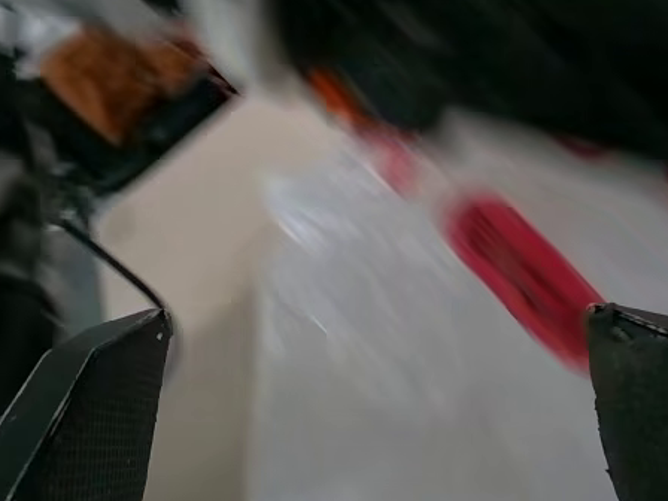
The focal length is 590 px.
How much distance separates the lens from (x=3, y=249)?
8.07 inches

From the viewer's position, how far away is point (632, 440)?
3.26 inches

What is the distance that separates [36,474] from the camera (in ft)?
0.185

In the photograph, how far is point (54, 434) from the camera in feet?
0.195

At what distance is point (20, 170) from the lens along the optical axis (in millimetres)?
196

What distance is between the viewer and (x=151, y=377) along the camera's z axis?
88 mm

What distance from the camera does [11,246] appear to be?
206mm

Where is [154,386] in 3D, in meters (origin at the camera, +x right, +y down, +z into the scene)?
(-0.028, 0.021, 0.089)

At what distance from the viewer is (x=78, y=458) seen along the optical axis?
0.063 m

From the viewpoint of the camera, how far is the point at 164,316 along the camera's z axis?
0.316 ft
